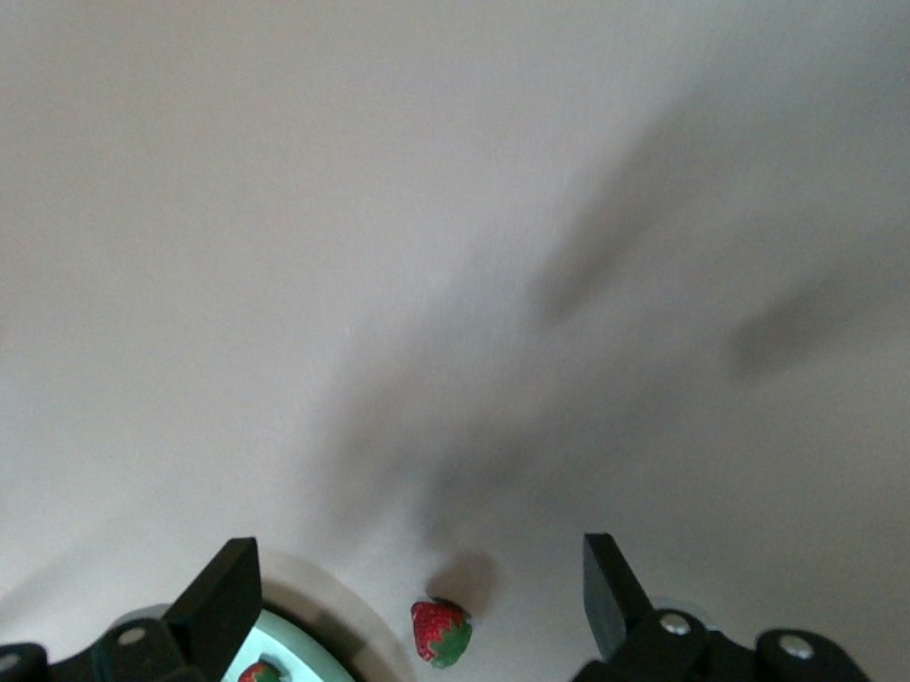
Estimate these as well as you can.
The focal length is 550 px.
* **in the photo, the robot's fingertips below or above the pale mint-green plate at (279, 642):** above
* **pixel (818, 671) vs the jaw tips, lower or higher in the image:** lower
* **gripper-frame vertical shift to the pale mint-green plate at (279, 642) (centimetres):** down 16
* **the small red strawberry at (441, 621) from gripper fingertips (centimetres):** 17
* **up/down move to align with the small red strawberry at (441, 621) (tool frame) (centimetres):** down 11
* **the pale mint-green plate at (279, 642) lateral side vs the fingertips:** left
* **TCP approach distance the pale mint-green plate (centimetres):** 17
